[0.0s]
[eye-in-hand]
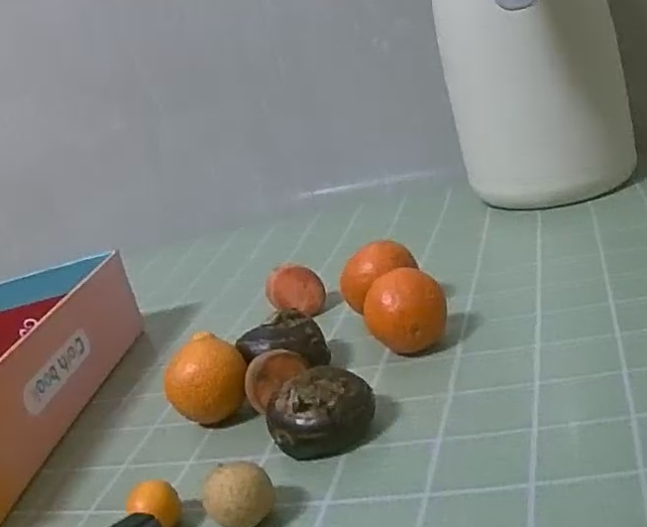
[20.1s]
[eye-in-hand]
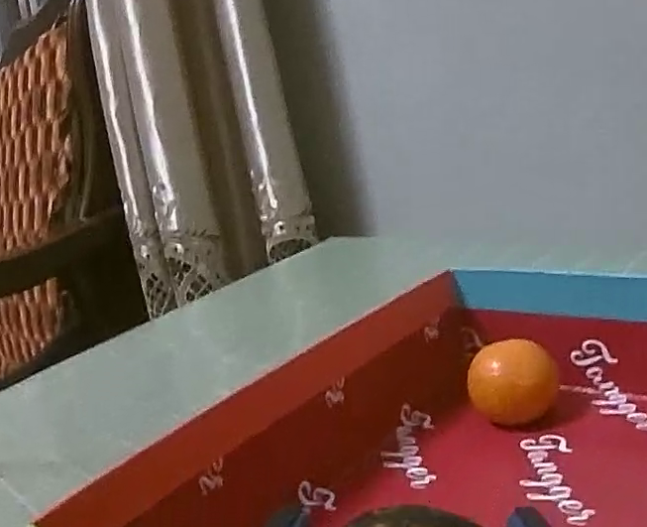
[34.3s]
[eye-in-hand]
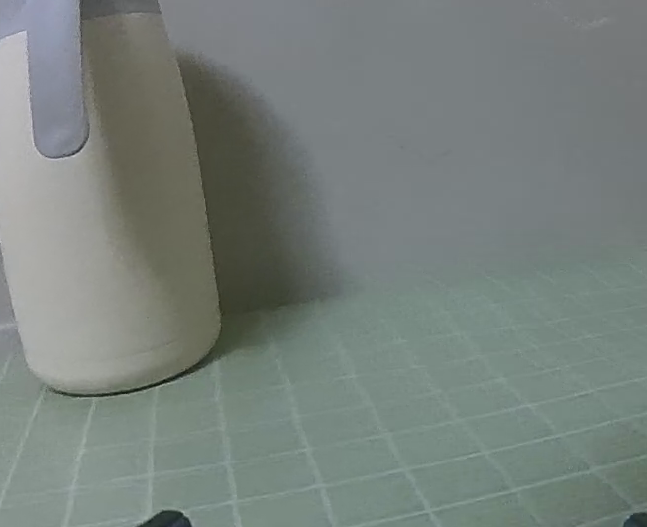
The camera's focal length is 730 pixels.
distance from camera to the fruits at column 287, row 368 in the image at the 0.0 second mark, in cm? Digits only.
31.3
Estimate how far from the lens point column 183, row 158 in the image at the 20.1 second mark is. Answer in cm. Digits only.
77.3
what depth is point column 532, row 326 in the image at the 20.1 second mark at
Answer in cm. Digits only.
33.4
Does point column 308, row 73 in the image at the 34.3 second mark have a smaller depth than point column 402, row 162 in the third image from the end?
Yes.
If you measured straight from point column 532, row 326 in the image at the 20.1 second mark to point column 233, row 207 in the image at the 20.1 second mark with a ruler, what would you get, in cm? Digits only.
52.1
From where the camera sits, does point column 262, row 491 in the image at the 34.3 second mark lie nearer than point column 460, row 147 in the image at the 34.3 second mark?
Yes.
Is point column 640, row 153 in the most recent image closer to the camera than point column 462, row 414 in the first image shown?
No.
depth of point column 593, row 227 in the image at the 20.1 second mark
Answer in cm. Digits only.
59.9
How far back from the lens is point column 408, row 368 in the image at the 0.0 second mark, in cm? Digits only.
33.4
